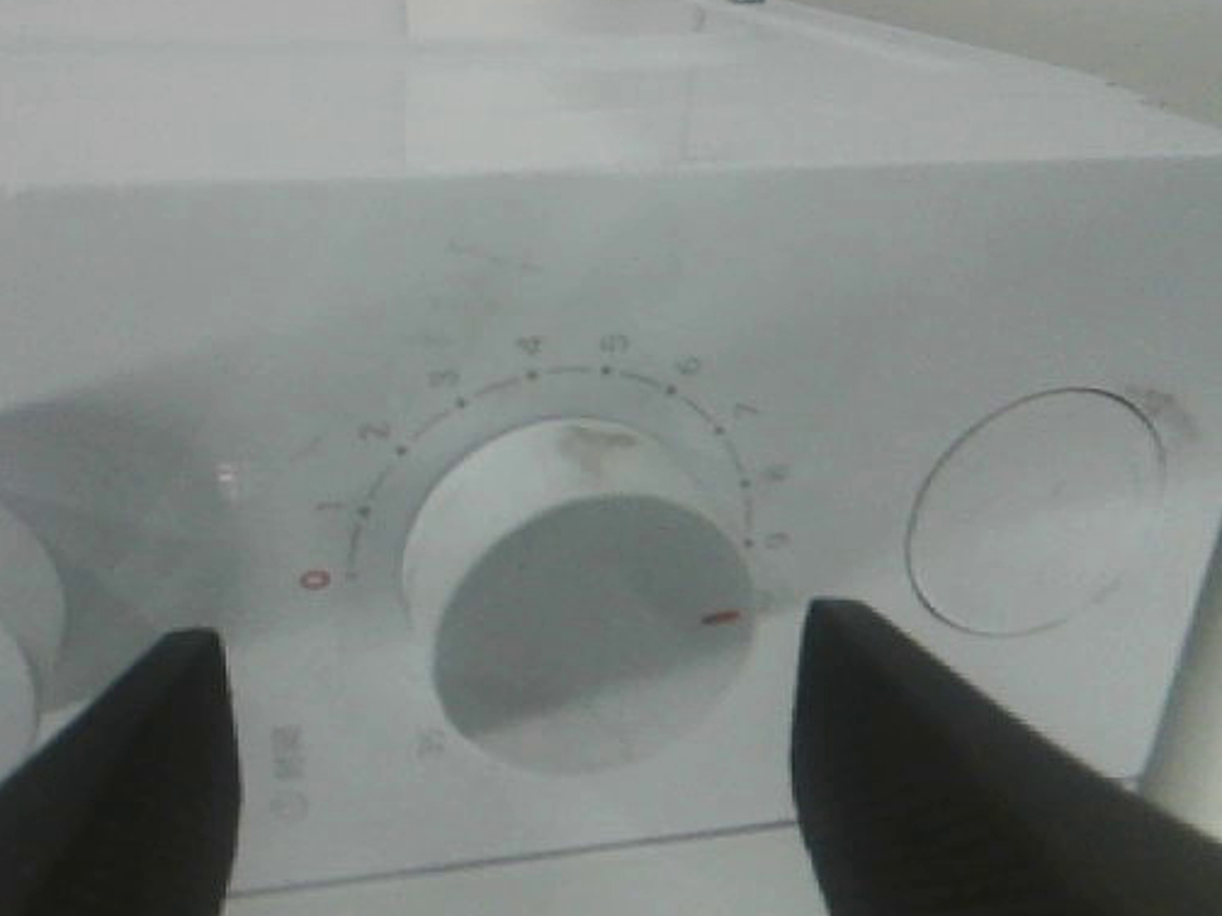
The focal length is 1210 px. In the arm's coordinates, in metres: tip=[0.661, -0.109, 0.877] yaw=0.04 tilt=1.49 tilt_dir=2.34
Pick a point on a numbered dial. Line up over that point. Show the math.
Numbered dial: at (569, 591)
Spot straight below the gripper: (486, 703)
Offset right in the picture ≈ 0.002 m
Offset up in the picture ≈ 0.011 m
Picture right, in the arm's axes = (cos(yaw), sin(yaw)) = (cos(0.04), sin(0.04)) = (0.999, 0.040)
Picture up, in the arm's axes = (-sin(yaw), cos(yaw)) = (-0.040, 0.999)
Move = offset right × picture right + offset up × picture up = 0.002 × (0.999, 0.040) + 0.011 × (-0.040, 0.999) = (0.002, 0.011) m
New position = tip + move = (0.661, -0.109) + (0.002, 0.011) = (0.663, -0.098) m
Distance to move = √(0.002² + 0.011²) = 0.011 m
Lined up before moving (within 0.02 m)? 0.011 < 0.02, so yes
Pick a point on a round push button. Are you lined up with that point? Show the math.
Round push button: at (1036, 511)
Spot straight below the gripper: (486, 703)
Offset right in the picture ≈ -0.009 m (as if seen from straight overhead; perspective puts the point's pixel right of the landing spot)
Offset up in the picture ≈ 0.028 m
Picture right, in the arm's axes = (cos(yaw), sin(yaw)) = (cos(0.04), sin(0.04)) = (0.999, 0.040)
Picture up, in the arm's axes = (-sin(yaw), cos(yaw)) = (-0.040, 0.999)
Move = offset right × picture right + offset up × picture up = -0.009 × (0.999, 0.040) + 0.028 × (-0.040, 0.999) = (-0.010, 0.028) m
New position = tip + move = (0.661, -0.109) + (-0.010, 0.028) = (0.651, -0.081) m
Distance to move = √((-0.010)² + 0.028²) = 0.030 m
Lined up (within 0.02 m)? 0.030 ≥ 0.02, so no
